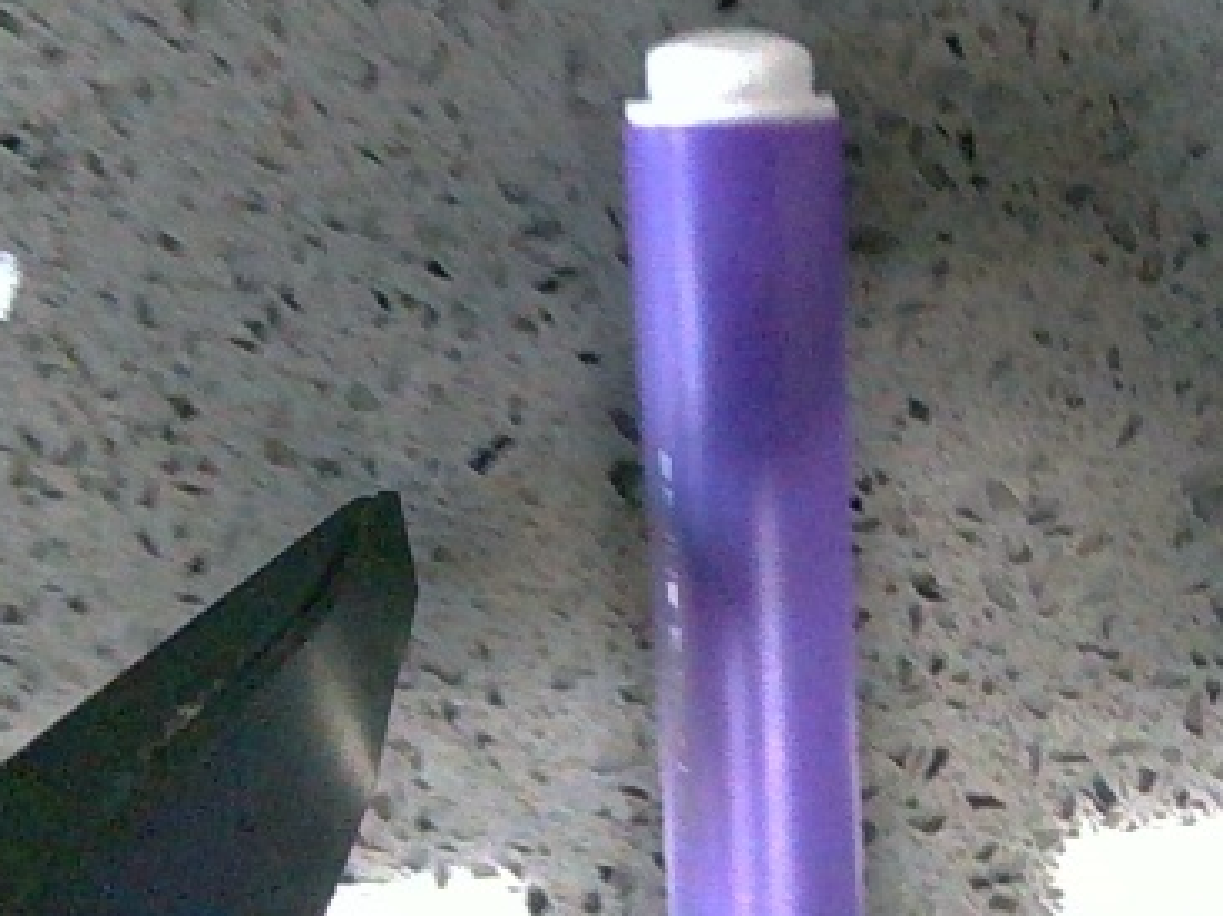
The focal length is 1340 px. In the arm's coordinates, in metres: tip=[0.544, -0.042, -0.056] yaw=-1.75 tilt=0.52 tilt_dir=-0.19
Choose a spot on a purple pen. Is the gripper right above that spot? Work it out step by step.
Purple pen: at (730, 135)
Spot straight below the gripper: (923, 535)
Error right in the image ≈ -0.016 m
Error up in the image ≈ 0.030 m
Image right, in the arm's axes = (cos(yaw), sin(yaw)) = (cos(-1.75), sin(-1.75)) = (-0.178, -0.984)
Image up, in the arm's axes = (-sin(yaw), cos(yaw)) = (0.984, -0.178)
Move = error right × image right + error up × image up = -0.016 × (-0.178, -0.984) + 0.030 × (0.984, -0.178) = (0.032, 0.010) m
New position = tip + move = (0.544, -0.042) + (0.032, 0.010) = (0.576, -0.032) m
Length of the move = √(0.032² + 0.010²) = 0.034 m
Lined up (within 0.02 m)? 0.034 ≥ 0.02, so no
